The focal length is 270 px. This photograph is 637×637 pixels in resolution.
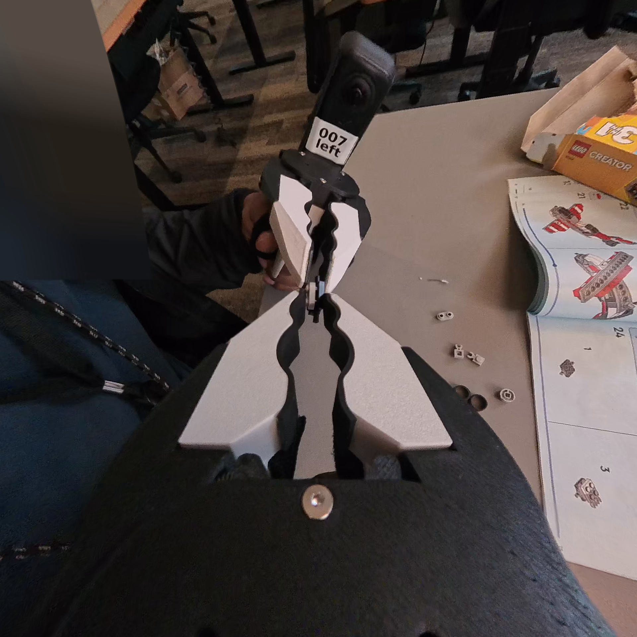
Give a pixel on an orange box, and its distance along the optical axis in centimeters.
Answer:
(600, 151), 26.9 centimeters

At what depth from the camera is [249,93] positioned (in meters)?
2.017

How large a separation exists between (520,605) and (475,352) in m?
0.255

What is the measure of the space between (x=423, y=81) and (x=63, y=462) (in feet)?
7.180

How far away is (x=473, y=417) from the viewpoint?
72 millimetres

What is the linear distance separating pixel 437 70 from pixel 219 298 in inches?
70.34

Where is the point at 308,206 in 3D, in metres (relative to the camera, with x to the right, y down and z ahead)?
(-0.008, -0.081, 0.193)

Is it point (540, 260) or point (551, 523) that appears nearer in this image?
point (551, 523)

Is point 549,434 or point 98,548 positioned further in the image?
point 549,434

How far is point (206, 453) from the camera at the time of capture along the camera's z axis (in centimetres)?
6.2

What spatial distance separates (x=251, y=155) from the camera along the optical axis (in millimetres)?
1718

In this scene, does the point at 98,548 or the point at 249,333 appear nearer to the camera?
the point at 98,548

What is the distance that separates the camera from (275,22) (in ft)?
7.717

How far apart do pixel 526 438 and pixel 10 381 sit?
1.219ft

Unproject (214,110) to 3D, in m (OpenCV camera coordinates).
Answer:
(-0.800, -1.597, 2.056)

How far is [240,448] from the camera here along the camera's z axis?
0.208 ft

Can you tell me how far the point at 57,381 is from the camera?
0.178m

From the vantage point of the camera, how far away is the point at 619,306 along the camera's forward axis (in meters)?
0.217

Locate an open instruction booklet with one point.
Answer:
(586,310)
